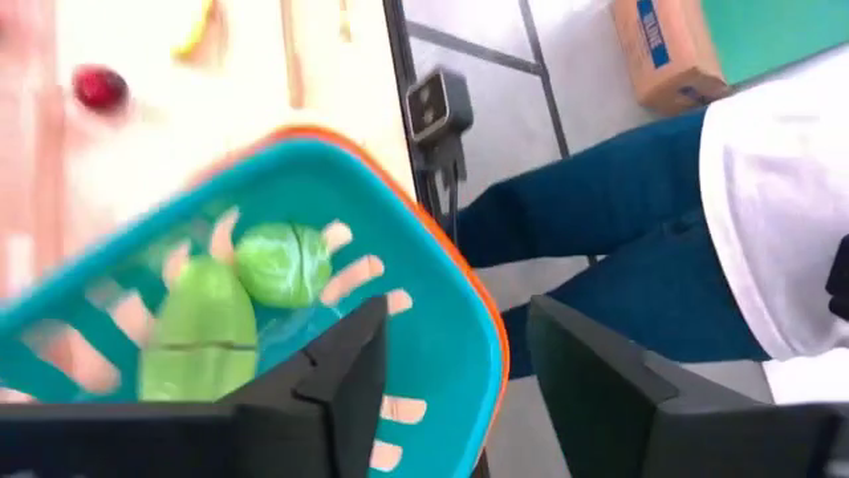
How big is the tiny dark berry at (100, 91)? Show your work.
Actual size ~ 2.3 cm
Edges: (100, 67), (100, 112)
Size in pixels = 112 - 67 = 45 px
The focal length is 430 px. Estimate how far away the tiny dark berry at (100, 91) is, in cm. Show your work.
Depth = focal length * actual size / size in pixels = 430 * 2.3 / 45 = 22.0 cm
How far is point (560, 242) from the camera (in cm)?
67.4
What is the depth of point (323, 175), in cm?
20.9
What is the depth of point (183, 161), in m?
0.251
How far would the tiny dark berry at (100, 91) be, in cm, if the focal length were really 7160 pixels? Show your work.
Depth = focal length * actual size / size in pixels = 7160 * 2.3 / 45 = 366.0 cm
